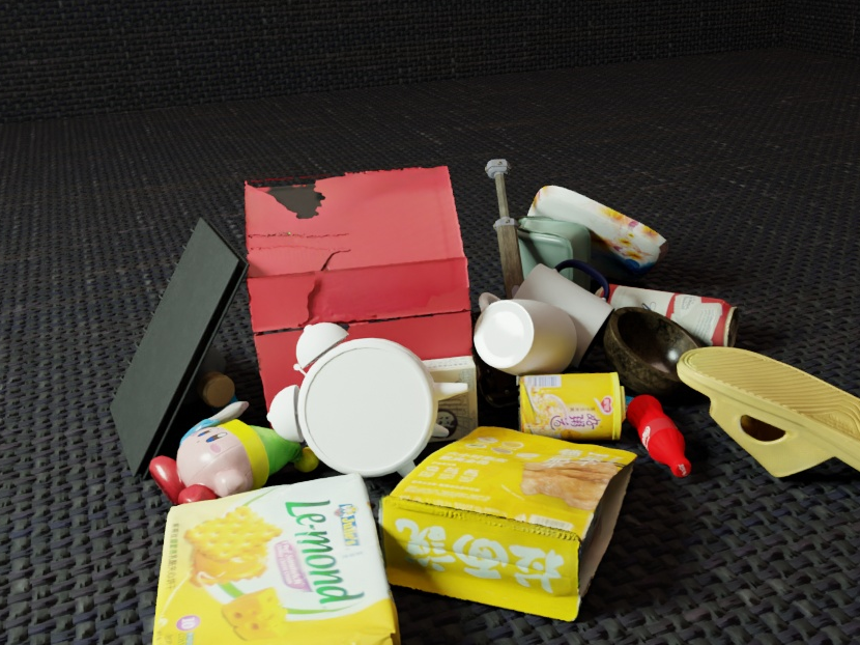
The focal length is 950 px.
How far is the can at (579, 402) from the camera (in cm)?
94.5
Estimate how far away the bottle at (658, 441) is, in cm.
91.7
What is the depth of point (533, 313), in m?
1.139
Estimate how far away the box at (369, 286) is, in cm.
95.0
